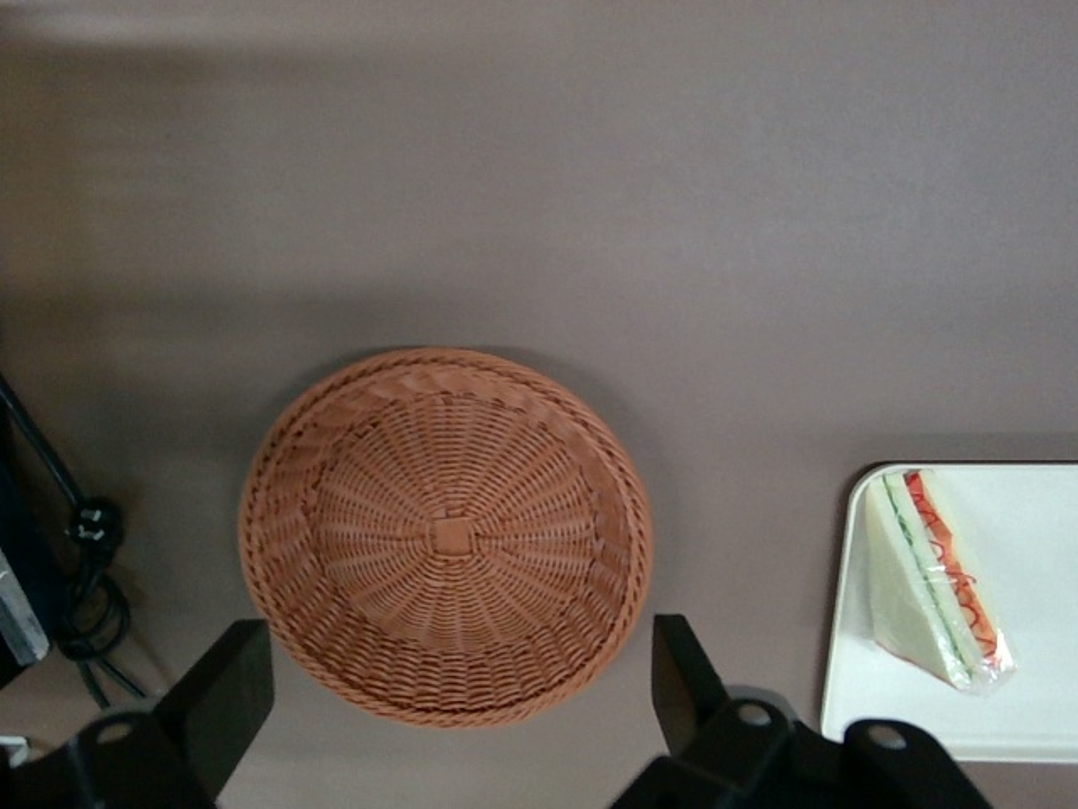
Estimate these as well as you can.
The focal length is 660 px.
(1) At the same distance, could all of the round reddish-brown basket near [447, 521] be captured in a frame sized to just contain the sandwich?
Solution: No
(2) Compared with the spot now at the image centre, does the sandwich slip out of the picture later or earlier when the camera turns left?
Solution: Earlier
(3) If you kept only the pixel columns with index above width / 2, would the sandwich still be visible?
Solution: Yes
